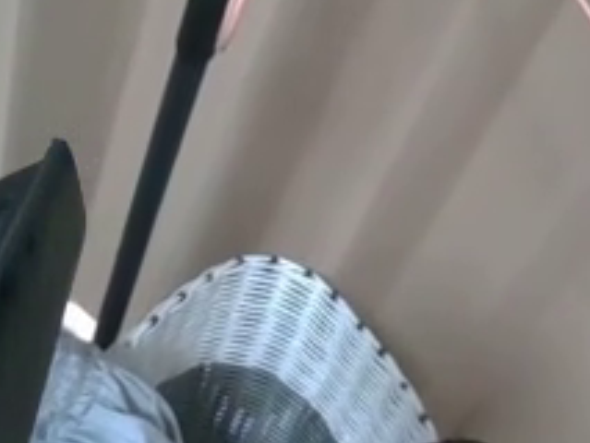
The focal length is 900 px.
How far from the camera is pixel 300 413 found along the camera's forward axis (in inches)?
36.23

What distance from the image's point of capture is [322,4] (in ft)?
2.624

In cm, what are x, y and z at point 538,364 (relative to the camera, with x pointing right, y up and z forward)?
(31.4, -18.3, 114.0)

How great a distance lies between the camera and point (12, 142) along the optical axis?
3.286 ft

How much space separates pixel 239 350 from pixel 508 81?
0.380m

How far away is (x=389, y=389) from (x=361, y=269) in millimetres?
273

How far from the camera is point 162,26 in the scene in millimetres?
850

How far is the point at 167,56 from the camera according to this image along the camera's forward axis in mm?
876

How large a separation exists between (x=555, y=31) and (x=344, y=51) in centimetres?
19.0

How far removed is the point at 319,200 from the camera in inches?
38.47

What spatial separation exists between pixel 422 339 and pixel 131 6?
0.542 metres

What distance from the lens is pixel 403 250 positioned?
1014mm

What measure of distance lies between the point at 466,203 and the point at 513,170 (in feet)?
0.224

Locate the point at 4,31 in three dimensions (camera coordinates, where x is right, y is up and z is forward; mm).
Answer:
(-287, 189, 914)

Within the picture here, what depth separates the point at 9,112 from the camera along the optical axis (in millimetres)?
987

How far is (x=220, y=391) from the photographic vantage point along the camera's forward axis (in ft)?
3.209

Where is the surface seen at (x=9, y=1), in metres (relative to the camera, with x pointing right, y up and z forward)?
(-0.272, 0.212, 0.884)
